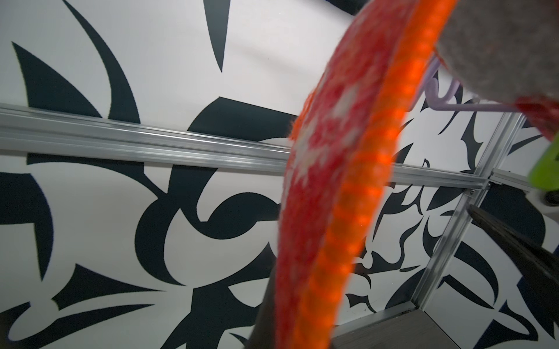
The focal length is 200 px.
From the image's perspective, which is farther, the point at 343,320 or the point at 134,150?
the point at 343,320

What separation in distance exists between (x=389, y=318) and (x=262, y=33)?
0.733m

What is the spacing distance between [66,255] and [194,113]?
21.8 cm

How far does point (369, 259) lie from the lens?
0.498 m

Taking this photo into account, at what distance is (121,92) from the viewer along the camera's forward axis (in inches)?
7.95

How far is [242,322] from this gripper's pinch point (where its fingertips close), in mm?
373

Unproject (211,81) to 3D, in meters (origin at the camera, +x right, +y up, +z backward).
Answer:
(-0.086, 0.096, -0.230)

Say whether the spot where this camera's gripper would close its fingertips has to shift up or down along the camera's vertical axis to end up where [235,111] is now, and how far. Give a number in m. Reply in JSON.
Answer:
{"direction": "up", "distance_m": 0.119}

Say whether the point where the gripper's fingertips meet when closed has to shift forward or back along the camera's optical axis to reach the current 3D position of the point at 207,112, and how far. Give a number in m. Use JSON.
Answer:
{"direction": "forward", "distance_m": 0.143}

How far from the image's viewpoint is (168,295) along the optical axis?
30.0 centimetres

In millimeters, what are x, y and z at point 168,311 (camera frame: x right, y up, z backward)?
(-184, -213, -308)

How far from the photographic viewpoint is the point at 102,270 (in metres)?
0.251

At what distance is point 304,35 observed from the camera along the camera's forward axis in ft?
0.841

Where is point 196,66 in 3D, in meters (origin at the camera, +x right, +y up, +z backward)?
(-0.099, 0.107, -0.220)

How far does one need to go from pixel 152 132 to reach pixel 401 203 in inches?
20.12

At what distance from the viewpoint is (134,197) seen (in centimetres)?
24.0

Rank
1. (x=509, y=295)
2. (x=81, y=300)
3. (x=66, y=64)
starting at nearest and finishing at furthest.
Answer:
(x=66, y=64) → (x=81, y=300) → (x=509, y=295)

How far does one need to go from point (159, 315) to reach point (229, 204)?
0.199m

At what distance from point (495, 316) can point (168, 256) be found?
0.800 m

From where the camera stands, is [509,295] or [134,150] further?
[509,295]

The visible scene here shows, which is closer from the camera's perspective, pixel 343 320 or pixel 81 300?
pixel 81 300

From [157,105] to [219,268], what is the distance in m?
0.247

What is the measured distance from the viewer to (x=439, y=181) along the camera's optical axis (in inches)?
17.38

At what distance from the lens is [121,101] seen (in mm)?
204

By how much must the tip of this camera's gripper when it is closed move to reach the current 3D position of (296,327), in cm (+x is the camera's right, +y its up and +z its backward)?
(0.3, 1.1, 4.4)

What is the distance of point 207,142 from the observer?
230 millimetres

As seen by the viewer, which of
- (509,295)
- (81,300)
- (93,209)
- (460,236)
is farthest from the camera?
(460,236)
